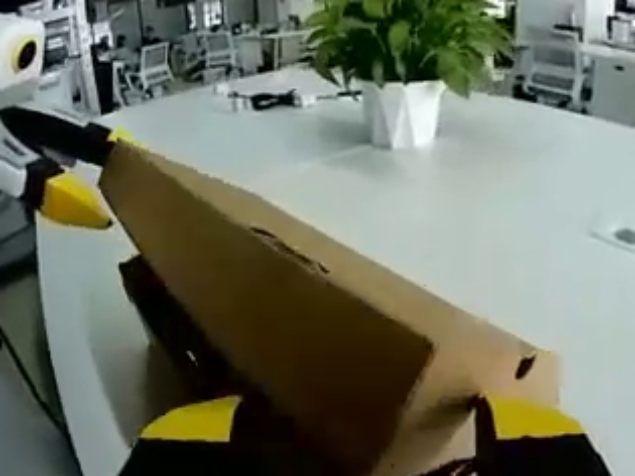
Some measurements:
- camera depth of point 339,132: 0.889 metres
- point 107,43 minus point 559,440 depth: 5.725 metres
- line length point 230,412 to point 257,132: 0.907 metres
- camera depth of point 230,412: 0.102 metres
